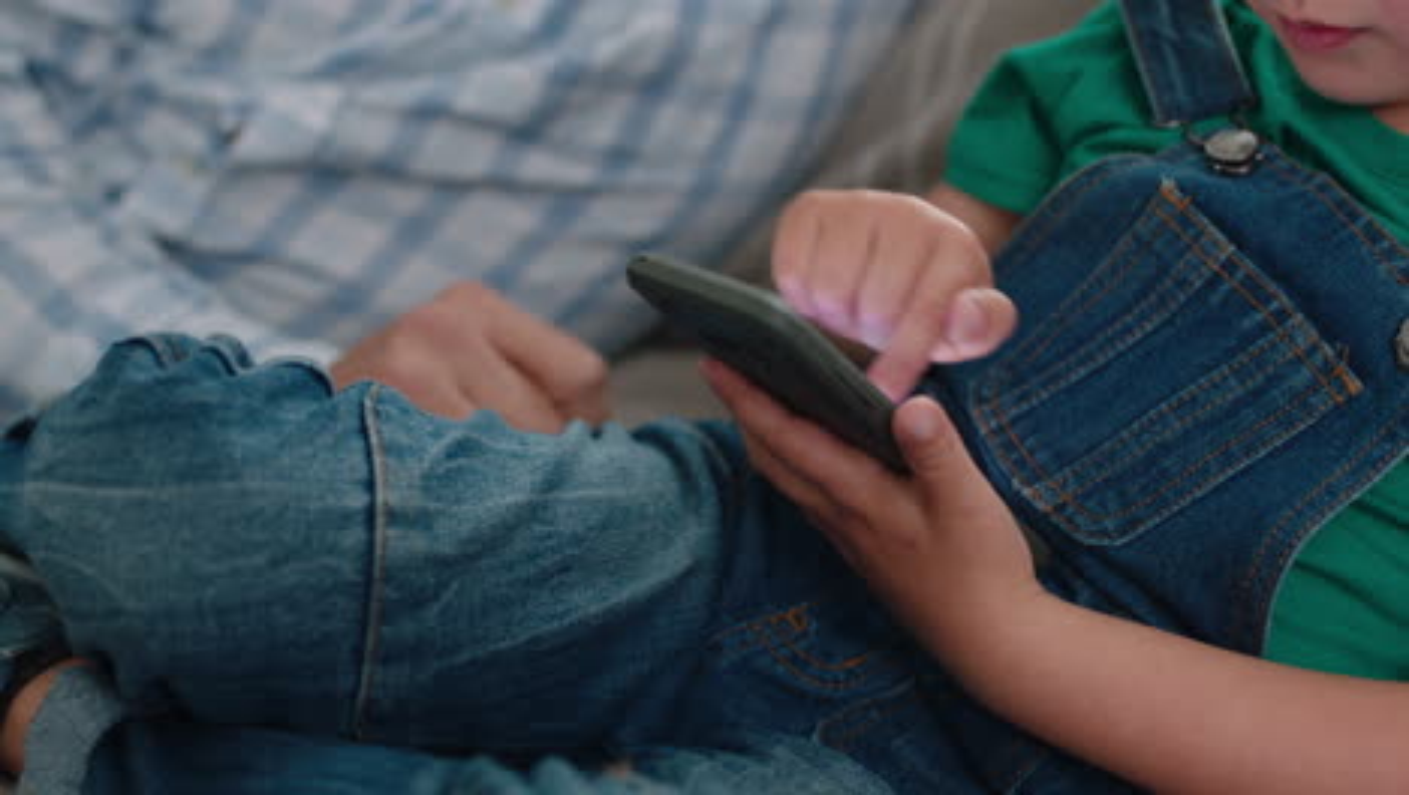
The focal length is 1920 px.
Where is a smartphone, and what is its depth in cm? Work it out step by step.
Pixel: (772, 350)
Opposite edges: (636, 257), (907, 468)
Size in pixels = sqrt((907 - 636)**2 + (468 - 257)**2) = 343 px
Actual size ~ 12.9 cm
Depth = focal length * actual size / size in pixels = 1920 * 12.9 / 343 = 72.2 cm
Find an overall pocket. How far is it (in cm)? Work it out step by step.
Pixel: (1154, 380)
Opposite edges: (1010, 477), (1284, 293)
Size in pixels = sqrt((1284 - 1010)**2 + (477 - 293)**2) = 330 px
Actual size ~ 14.2 cm
Depth = focal length * actual size / size in pixels = 1920 * 14.2 / 330 = 82.6 cm
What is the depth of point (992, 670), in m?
0.77
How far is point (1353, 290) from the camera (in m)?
0.79
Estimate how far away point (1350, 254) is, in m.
0.80
